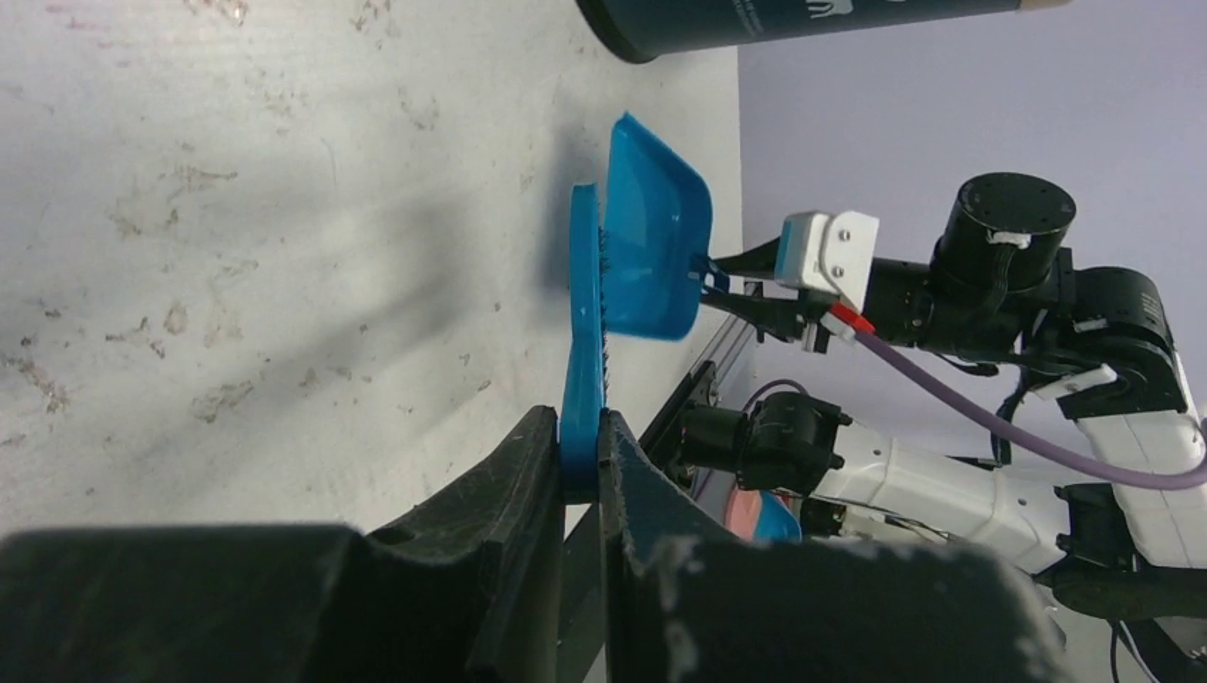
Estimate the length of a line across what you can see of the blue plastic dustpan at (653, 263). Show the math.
Actual span ≈ 12.7 cm
Edges: (646, 337), (665, 143)
Apparent span = √((665 − 646)² + (337 − 143)²) = 195 px
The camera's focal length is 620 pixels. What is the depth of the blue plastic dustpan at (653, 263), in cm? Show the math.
Depth = focal length × actual span ÷ apparent span = 620 × 12.7 ÷ 195 = 40.4 cm
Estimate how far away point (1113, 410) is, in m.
0.351
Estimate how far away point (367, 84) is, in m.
0.254
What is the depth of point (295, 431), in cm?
24.2
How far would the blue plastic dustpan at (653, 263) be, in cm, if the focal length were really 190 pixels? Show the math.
Depth = focal length × actual span ÷ apparent span = 190 × 12.7 ÷ 195 = 12.4 cm
